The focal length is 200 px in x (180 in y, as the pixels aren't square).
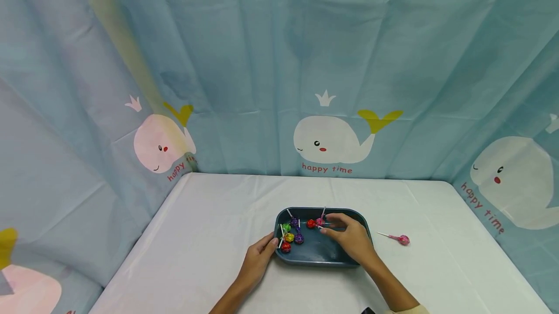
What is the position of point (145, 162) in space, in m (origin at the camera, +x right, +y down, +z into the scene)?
(-0.421, 0.020, 0.613)

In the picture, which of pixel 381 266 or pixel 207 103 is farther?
pixel 207 103

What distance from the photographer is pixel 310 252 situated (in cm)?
55.0

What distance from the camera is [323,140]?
656mm

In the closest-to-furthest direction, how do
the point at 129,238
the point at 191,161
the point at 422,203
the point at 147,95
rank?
the point at 129,238 → the point at 147,95 → the point at 422,203 → the point at 191,161

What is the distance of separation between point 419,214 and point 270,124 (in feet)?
1.850

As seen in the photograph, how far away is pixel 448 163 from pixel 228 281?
0.805 m

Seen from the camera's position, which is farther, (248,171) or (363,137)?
(248,171)

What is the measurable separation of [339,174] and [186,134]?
569 millimetres

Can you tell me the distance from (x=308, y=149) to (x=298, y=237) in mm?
309

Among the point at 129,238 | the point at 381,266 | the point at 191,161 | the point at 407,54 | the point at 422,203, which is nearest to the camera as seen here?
the point at 381,266

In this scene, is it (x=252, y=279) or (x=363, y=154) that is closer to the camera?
(x=252, y=279)

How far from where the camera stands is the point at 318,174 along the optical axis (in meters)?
0.769

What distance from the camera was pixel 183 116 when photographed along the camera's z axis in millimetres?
625

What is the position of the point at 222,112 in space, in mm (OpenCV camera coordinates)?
(-188, -148, 610)

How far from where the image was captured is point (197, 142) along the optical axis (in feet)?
2.289

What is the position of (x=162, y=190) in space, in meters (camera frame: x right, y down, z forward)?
(-0.417, 0.128, 0.690)

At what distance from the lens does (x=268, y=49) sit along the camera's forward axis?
19.32 inches

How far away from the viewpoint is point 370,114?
22.39 inches

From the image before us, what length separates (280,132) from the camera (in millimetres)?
647

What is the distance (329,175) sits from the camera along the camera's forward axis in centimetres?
77.0

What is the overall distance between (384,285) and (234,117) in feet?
1.906

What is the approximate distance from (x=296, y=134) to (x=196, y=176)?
0.432 meters
